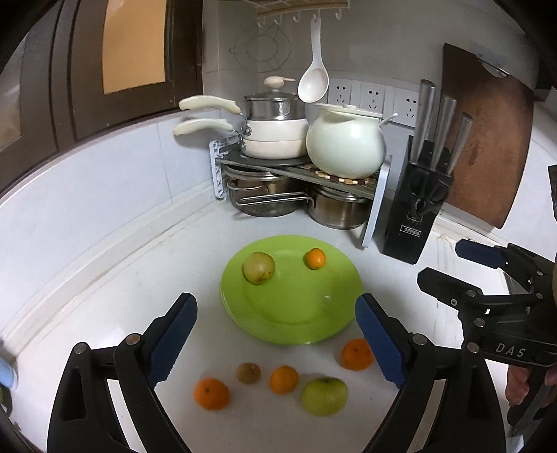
### Camera distance of the brown kiwi @ (248, 373)?
a: 20.5 cm b: 32.9 cm
a

### Work out how far the white ladle @ (313, 84) is from the camera's viewpoint.
a: 53.0 cm b: 36.2 cm
b

### Checking: how far is the green plate @ (296, 314) from my camera right now?
a: 29.1 cm b: 43.4 cm
a

### For this image, determine the depth of the yellow-green fruit @ (258, 267).
a: 96.4 cm b: 17.9 cm c: 31.3 cm d: 54.9 cm
c

